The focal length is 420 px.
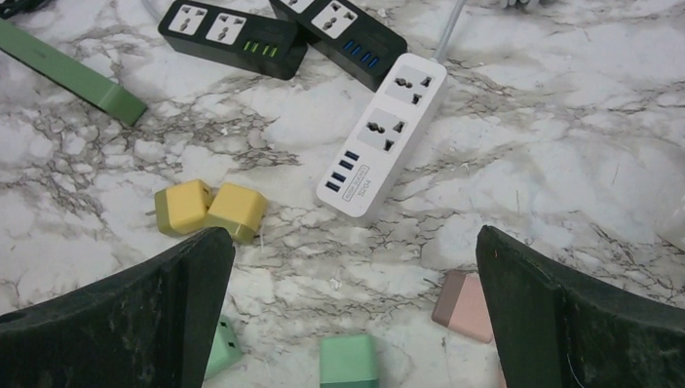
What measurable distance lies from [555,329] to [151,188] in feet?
1.37

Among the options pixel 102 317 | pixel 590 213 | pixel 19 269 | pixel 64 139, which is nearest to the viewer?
pixel 102 317

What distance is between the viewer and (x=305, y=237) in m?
0.38

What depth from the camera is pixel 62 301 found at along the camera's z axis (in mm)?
88

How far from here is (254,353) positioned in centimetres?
35.6

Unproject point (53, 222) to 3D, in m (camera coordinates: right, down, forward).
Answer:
(-0.292, 0.029, 0.442)

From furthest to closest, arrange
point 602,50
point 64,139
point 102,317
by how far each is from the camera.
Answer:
point 64,139
point 602,50
point 102,317

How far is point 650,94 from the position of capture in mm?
351

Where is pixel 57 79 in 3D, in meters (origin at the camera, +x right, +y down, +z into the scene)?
(-0.290, -0.117, 0.440)

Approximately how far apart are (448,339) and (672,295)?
170mm

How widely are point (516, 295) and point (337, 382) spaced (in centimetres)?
23.4

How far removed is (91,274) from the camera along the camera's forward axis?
1.353 feet

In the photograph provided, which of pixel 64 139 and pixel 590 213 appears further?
pixel 64 139

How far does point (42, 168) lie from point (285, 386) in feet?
1.16

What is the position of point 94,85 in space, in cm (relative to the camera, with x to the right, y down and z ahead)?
(-24.5, -10.8, 42.7)

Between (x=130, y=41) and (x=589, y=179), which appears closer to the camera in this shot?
(x=589, y=179)

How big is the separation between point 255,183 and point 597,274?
0.30 metres

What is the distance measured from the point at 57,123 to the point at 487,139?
0.46m

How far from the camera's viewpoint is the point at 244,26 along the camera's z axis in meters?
0.43

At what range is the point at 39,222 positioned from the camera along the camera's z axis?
17.53 inches

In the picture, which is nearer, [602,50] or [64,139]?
[602,50]

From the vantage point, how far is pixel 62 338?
0.07 m

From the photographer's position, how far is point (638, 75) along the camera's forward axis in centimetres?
35.9
